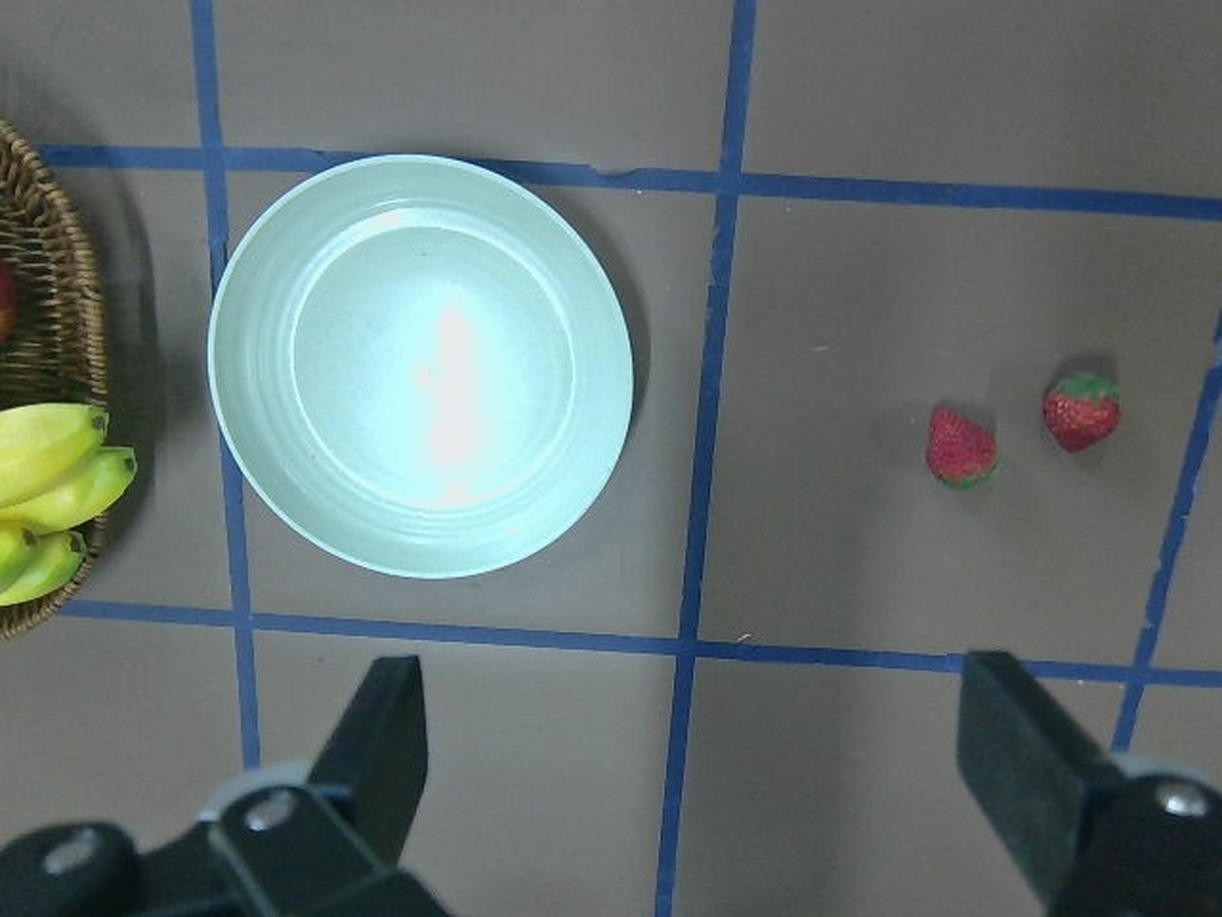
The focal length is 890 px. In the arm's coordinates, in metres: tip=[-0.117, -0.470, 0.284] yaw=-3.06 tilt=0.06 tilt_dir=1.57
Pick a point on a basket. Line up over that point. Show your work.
Basket: at (52, 358)
Going straight down, the gripper lands at: (665, 381)
Gap right in the image ~ -0.296 m
Gap up in the image ~ 0.016 m
Image right, in the arm's axes = (cos(yaw), sin(yaw)) = (cos(-3.06), sin(-3.06)) = (-0.997, -0.082)
Image up, in the arm's axes = (-sin(yaw), cos(yaw)) = (0.082, -0.997)
Move = gap right * image right + gap up * image up = -0.296 * (-0.997, -0.082) + 0.016 * (0.082, -0.997) = (0.296, 0.008) m
Goal = tip + move = (-0.117, -0.470) + (0.296, 0.008) = (0.179, -0.462) m
Length of the move = sqrt(0.296**2 + 0.008**2) = 0.296 m
Lined up before the move (within 0.02 m)? 0.296 >= 0.02, so no
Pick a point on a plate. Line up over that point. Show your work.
Plate: at (422, 354)
Going straight down, the gripper lands at: (665, 381)
Gap right in the image ~ -0.115 m
Gap up in the image ~ 0.015 m
Image right, in the arm's axes = (cos(yaw), sin(yaw)) = (cos(-3.06), sin(-3.06)) = (-0.997, -0.082)
Image up, in the arm's axes = (-sin(yaw), cos(yaw)) = (0.082, -0.997)
Move = gap right * image right + gap up * image up = -0.115 * (-0.997, -0.082) + 0.015 * (0.082, -0.997) = (0.116, -0.006) m
Goal = tip + move = (-0.117, -0.470) + (0.116, -0.006) = (-0.001, -0.476) m
Length of the move = sqrt(0.116**2 + (-0.006)**2) = 0.116 m
Lined up before the move (within 0.02 m)? 0.116 >= 0.02, so no
